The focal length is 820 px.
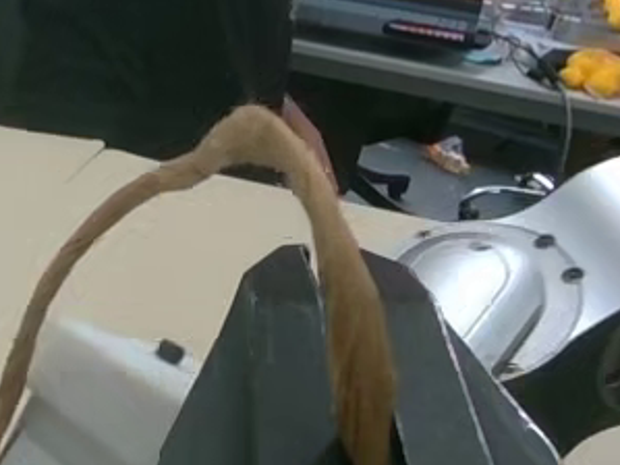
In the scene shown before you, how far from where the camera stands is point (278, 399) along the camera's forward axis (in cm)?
6.6

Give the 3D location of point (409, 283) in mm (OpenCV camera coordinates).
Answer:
(9, 5, 80)

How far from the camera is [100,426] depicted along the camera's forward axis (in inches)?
5.18

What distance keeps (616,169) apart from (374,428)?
0.22m

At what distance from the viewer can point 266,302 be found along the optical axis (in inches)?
2.98

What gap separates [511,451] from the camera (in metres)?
0.07

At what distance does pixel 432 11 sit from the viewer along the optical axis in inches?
49.42

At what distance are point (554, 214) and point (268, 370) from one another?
0.20 metres

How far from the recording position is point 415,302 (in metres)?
0.08

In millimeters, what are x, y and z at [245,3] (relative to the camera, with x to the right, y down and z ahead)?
(-76, -268, 937)

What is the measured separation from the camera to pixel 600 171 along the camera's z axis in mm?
260

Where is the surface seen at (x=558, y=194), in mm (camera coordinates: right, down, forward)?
(77, -12, 261)

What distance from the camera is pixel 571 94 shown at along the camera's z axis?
3.735 ft

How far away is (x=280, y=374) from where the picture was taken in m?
0.07
